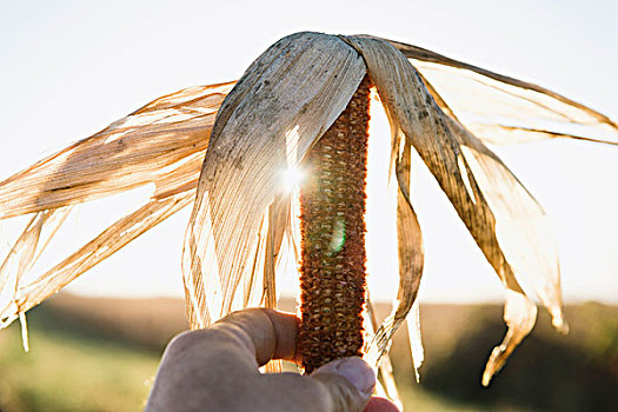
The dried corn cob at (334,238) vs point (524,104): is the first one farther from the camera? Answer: no
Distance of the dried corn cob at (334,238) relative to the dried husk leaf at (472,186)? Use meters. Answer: 0.069m
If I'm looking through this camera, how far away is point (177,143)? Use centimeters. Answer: 45.3cm
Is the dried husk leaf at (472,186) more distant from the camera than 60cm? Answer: no
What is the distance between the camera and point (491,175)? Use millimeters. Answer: 418mm
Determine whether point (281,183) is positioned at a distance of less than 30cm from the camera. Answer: no
